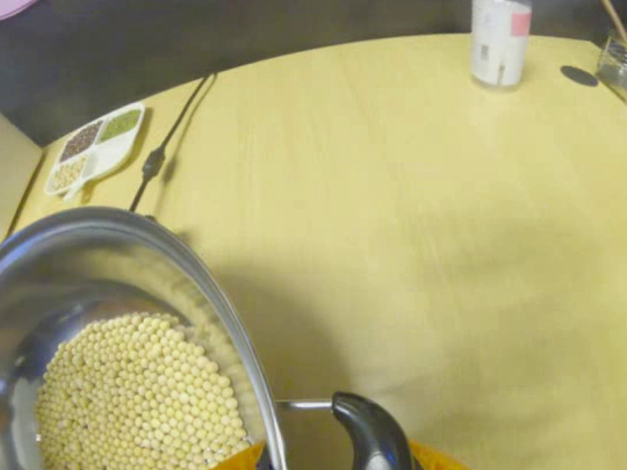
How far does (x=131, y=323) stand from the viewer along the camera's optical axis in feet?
0.679

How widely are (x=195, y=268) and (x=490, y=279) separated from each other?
209 mm

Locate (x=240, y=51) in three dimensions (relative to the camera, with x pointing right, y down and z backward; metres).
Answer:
(-0.107, -0.310, -0.481)

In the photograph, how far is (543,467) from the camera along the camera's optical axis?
0.163 metres

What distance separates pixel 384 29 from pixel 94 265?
0.514 metres

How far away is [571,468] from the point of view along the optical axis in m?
0.156

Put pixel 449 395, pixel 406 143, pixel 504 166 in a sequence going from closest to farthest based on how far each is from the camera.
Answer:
pixel 449 395 < pixel 504 166 < pixel 406 143

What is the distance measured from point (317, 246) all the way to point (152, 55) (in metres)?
0.414

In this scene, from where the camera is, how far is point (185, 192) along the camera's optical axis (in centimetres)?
36.9

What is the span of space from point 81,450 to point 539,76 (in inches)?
24.93

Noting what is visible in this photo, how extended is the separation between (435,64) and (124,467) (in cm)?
55.5

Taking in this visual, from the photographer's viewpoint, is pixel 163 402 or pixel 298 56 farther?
pixel 298 56

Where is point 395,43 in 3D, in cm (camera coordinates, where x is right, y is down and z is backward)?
(11.2, -32.4, -47.2)

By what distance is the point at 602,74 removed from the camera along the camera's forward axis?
14.06 inches

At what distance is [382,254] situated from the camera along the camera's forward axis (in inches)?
11.04

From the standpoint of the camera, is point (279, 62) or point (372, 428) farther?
point (279, 62)

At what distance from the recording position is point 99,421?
0.588 ft

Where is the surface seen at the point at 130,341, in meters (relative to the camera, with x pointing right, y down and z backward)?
(-0.114, 0.070, -0.202)

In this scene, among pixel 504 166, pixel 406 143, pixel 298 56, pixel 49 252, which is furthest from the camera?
pixel 298 56

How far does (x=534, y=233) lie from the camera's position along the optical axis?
263 millimetres

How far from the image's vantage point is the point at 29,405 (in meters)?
0.185

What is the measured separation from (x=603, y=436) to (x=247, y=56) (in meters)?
0.637

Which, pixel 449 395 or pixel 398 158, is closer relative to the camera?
pixel 449 395
